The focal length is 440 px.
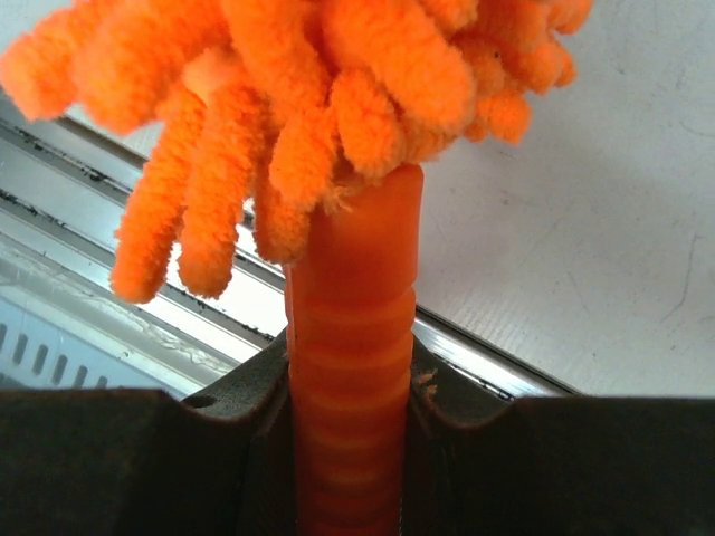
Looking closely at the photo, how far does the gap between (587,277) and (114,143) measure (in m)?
0.206

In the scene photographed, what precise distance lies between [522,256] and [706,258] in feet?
0.234

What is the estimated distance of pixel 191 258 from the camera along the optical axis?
61 mm

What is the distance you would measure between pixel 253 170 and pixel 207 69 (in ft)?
0.053

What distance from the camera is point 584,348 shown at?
7.39 inches

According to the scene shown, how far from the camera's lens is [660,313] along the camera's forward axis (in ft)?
0.593

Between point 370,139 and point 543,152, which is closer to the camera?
point 370,139

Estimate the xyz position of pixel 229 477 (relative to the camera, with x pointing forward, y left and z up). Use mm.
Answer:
(51, 15, -24)

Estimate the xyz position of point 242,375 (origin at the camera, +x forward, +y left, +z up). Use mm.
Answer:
(90, 23, -21)

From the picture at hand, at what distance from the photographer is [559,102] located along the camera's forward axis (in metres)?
0.166

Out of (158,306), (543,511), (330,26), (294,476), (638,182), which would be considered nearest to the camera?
(543,511)

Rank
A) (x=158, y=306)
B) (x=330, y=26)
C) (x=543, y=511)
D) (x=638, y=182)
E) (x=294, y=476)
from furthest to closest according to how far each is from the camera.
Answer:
(x=158, y=306)
(x=638, y=182)
(x=294, y=476)
(x=330, y=26)
(x=543, y=511)

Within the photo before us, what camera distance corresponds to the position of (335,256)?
7.5 cm

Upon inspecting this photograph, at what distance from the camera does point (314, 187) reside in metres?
0.063

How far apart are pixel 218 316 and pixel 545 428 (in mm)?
186

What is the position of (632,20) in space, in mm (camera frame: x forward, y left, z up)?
(157, -99, 90)

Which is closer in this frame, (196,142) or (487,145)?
(196,142)

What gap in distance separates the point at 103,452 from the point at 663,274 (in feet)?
0.668

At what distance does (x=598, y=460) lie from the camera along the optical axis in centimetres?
3.2

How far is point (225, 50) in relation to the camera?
0.063 meters

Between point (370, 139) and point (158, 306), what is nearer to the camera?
point (370, 139)

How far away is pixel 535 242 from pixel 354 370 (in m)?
0.126

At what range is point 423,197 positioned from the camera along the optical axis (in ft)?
0.589
